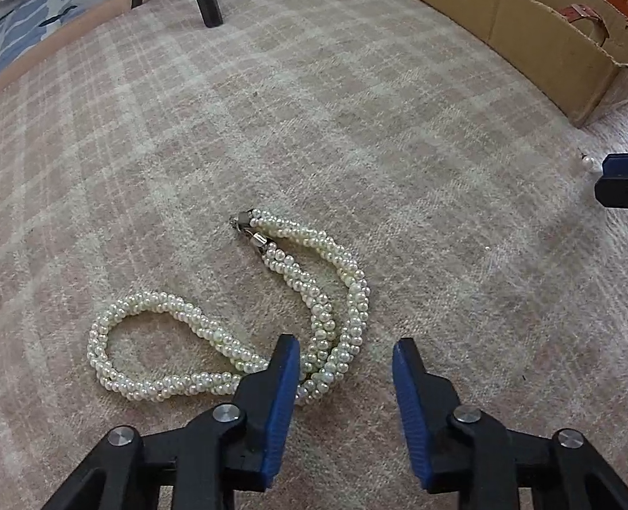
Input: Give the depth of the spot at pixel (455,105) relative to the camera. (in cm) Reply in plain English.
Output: The camera sees the spot at pixel (455,105) at a depth of 19.0 centimeters.
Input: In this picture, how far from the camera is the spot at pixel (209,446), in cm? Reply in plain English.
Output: The spot at pixel (209,446) has a depth from the camera of 6.6 centimeters.
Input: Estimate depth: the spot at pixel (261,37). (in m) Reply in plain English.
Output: Along the camera's viewing axis, the spot at pixel (261,37) is 0.227 meters out.
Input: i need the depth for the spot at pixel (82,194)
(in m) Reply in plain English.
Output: The spot at pixel (82,194) lies at roughly 0.169 meters from the camera.
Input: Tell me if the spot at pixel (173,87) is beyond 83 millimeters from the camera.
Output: Yes.
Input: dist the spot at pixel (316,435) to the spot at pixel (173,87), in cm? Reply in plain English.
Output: The estimated distance from the spot at pixel (173,87) to the spot at pixel (316,435) is 21.9 centimeters.
